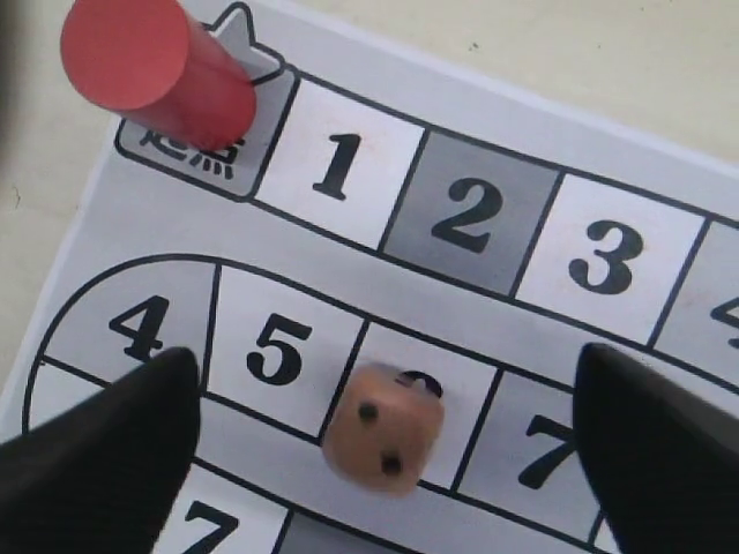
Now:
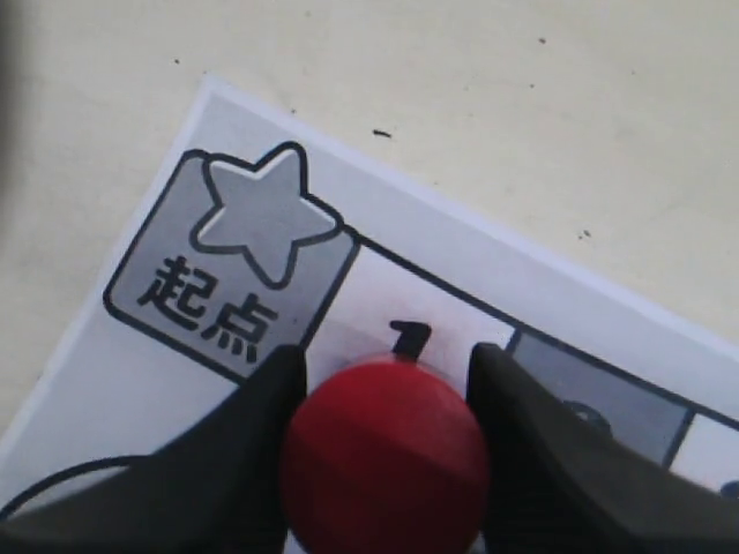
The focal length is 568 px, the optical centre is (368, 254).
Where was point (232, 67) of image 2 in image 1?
out of view
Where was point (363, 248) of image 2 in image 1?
[302, 81]
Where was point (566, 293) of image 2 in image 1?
[462, 96]
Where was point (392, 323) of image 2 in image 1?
[330, 137]
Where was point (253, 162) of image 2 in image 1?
[211, 23]
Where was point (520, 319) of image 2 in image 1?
[428, 120]
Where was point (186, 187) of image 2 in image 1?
hidden
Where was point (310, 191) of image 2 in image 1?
[257, 40]
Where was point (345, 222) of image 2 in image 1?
[287, 61]
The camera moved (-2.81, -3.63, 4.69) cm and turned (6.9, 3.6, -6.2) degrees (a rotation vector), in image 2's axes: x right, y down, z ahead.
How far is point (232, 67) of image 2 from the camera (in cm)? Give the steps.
Same point in image 1: out of view, so can't triangulate
Depth by eye ≈ 16.0 cm
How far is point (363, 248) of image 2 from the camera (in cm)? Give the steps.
Same point in image 1: (302, 81)
Lens distortion: small
Without the rotation = (302, 81) rotated by (-6.9, -3.6, 6.2) degrees = (283, 144)
Shift in y = 144 − 248 = -104 px
Pixels from centre = 144 − 254 = -110 px
Depth = (focal length × move down − pixels from centre × move ahead) / shift = (568 × (-3.63) − (-110) × 4.69) / (-104) = (-2061.84 − (-515.9)) / (-104) = -1545.94 / (-104) = 14.9 cm
